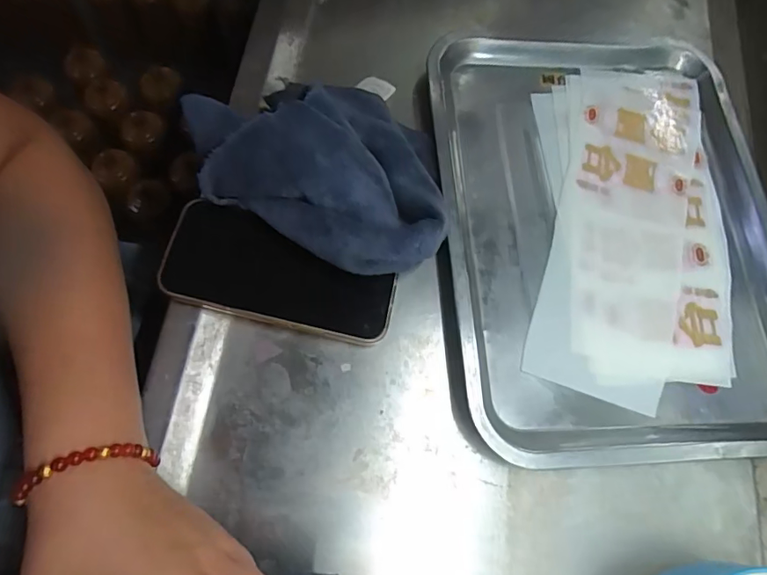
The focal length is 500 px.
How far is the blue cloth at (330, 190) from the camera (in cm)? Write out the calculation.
Endpoints: (199, 185), (439, 187)
True size ≈ 17.2 cm
Size in the image = √((439 − 199)² + (187 − 185)²) = 240 px
Distance from the camera = focal length × true size ÷ size in the image = 500 × 17.2 ÷ 240 = 35.8 cm
